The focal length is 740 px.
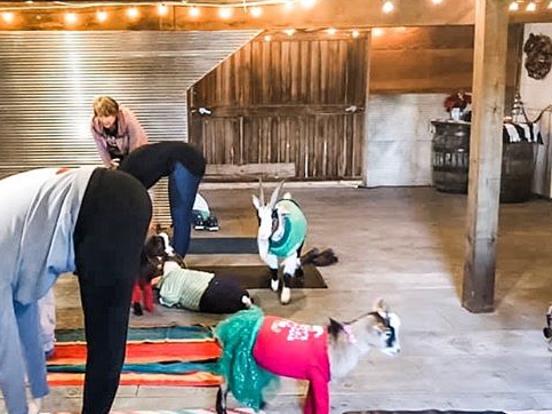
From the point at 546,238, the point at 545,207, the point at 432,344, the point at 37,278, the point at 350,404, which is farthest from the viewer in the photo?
the point at 545,207

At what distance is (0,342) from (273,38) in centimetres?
771

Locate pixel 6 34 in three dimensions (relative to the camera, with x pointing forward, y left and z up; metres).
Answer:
(6.92, 2.53, 1.61)

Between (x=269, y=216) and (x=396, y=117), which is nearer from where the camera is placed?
(x=269, y=216)

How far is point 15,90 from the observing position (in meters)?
7.05

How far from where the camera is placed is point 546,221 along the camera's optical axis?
7373mm

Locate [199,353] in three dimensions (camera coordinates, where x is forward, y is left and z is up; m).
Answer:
(3.76, 0.39, -0.75)

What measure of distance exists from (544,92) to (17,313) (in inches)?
306

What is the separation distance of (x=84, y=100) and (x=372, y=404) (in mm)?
4899

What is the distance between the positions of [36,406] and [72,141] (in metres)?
4.69

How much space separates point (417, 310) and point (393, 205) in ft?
13.1

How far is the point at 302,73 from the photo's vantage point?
381 inches

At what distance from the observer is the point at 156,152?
4332 millimetres

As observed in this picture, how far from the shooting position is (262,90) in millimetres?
9666

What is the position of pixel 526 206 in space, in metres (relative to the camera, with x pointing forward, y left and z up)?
(8.29, -2.77, 0.01)

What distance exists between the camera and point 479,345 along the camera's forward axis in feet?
12.9

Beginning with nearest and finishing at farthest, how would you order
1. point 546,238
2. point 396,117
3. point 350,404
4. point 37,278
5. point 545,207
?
1. point 37,278
2. point 350,404
3. point 546,238
4. point 545,207
5. point 396,117

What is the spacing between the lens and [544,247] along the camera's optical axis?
620 cm

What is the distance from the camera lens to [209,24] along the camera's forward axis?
7.03m

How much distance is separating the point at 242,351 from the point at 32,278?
894 mm

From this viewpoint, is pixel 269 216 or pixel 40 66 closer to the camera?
pixel 269 216

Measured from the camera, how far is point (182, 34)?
705 cm

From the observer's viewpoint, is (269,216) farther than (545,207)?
No
